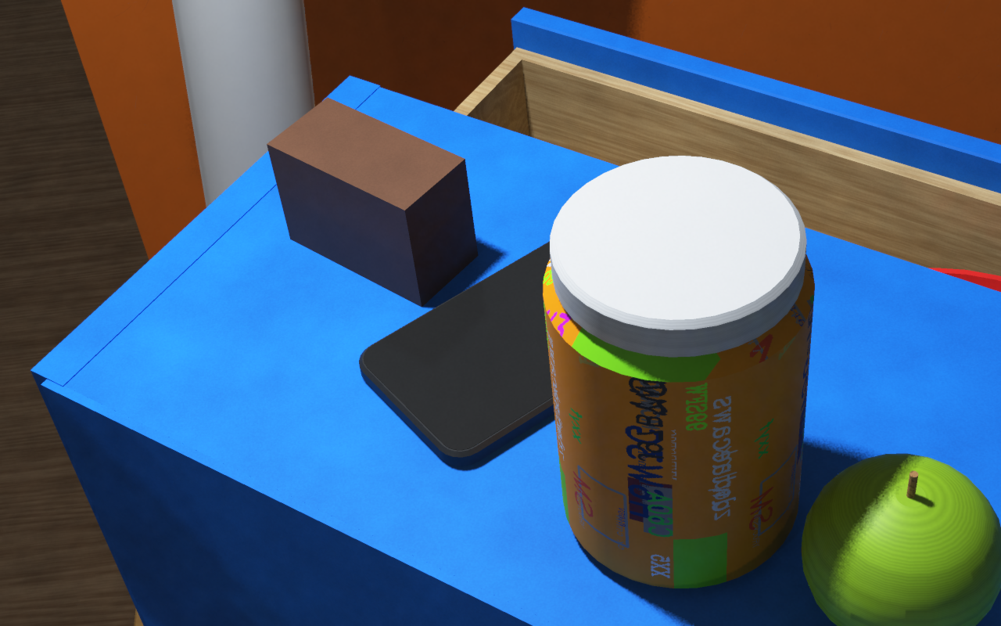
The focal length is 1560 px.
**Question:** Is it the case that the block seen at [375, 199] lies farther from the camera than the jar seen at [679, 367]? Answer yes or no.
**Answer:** yes

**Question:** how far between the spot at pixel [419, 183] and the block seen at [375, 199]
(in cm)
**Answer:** about 1.8 cm

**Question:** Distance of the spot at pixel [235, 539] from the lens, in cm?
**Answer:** about 61.0 cm

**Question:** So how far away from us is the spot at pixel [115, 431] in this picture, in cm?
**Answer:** about 60.6 cm

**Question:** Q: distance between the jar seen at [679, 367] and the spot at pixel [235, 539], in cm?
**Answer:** about 23.7 cm

